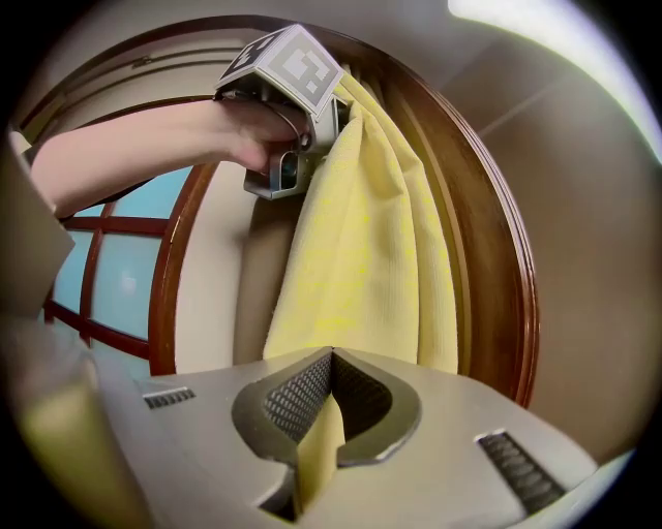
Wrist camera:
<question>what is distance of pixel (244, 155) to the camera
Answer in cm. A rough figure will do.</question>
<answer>12</answer>
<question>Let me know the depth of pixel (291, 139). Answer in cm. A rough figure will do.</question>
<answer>13</answer>
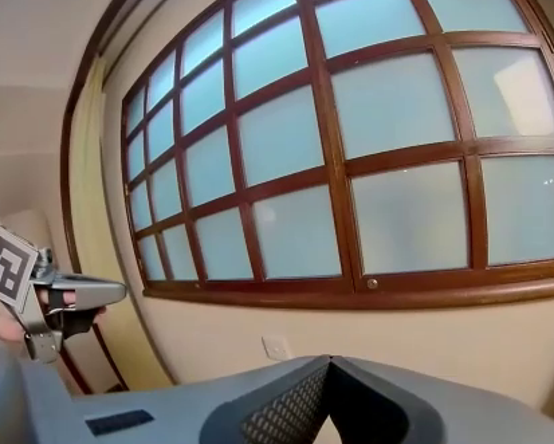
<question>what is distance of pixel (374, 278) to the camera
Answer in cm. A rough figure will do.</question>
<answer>39</answer>
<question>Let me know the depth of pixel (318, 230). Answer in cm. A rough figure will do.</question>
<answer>46</answer>
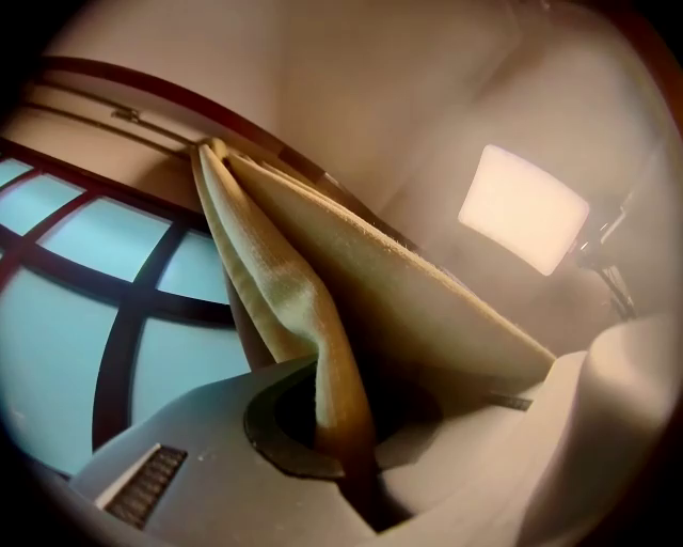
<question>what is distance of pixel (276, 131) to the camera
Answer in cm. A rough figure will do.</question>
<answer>50</answer>
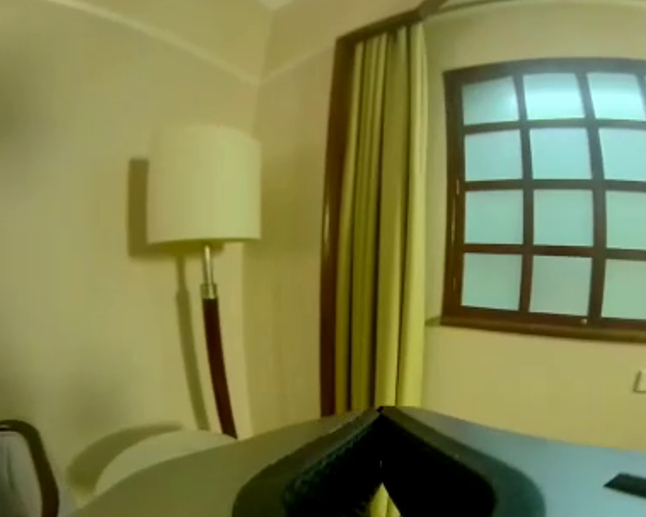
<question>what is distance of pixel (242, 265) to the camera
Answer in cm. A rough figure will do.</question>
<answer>135</answer>
